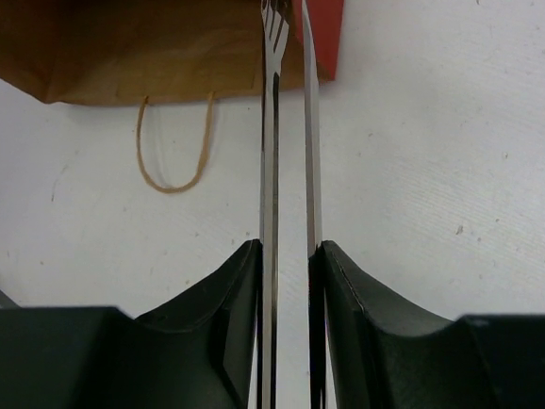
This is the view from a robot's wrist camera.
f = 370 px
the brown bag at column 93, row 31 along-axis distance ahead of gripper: 0.299 m
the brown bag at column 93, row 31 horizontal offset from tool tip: 0.213 m to the left
